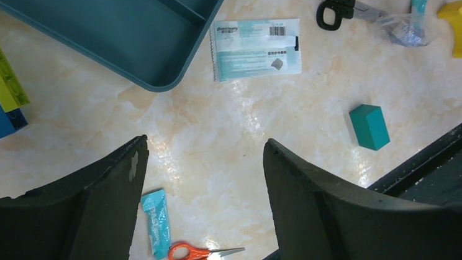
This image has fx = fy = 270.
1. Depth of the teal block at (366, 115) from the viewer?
31.4 centimetres
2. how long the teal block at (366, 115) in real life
5.7 centimetres
